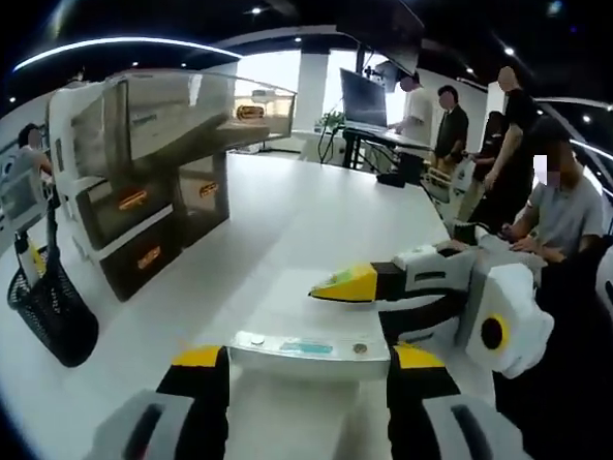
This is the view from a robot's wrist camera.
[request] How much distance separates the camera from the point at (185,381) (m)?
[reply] It's roughly 0.062 metres from the lens.
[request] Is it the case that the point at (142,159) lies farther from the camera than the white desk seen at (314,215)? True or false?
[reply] False.
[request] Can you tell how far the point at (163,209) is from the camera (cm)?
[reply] Close to 20.9 centimetres.
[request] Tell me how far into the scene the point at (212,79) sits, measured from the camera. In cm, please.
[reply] The point at (212,79) sits about 10.6 centimetres away.
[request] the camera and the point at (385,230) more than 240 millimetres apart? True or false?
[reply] True.
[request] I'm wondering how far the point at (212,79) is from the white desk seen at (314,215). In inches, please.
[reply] Looks like 11.6 inches.
